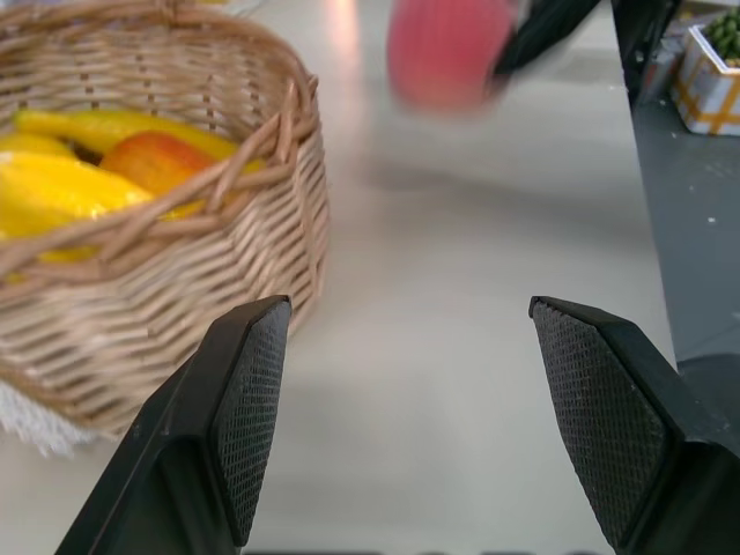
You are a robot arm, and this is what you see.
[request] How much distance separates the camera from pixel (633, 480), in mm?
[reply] About 66 mm.
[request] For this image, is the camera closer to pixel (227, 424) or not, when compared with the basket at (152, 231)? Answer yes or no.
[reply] Yes
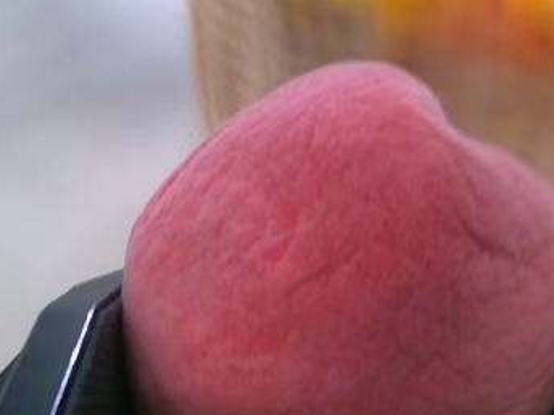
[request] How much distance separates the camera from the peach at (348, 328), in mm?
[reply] About 66 mm.
